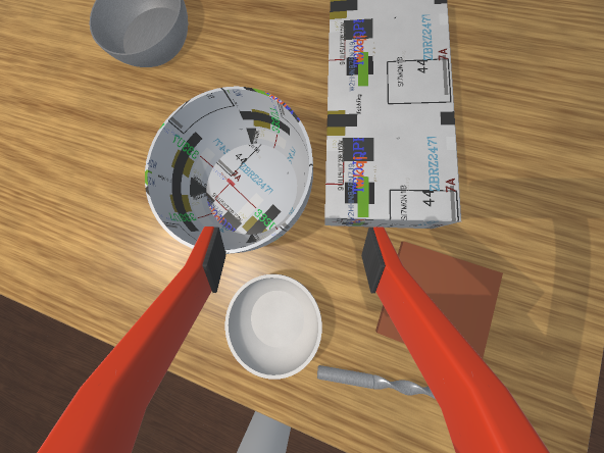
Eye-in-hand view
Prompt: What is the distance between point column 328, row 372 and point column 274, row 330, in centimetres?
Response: 6.0

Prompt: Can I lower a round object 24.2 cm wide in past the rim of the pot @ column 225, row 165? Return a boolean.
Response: false

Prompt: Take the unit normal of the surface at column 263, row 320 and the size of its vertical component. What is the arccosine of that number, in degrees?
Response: 0

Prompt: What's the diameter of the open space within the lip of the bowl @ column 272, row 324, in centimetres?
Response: 8.1

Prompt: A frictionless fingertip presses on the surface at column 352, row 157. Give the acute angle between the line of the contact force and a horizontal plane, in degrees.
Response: 90

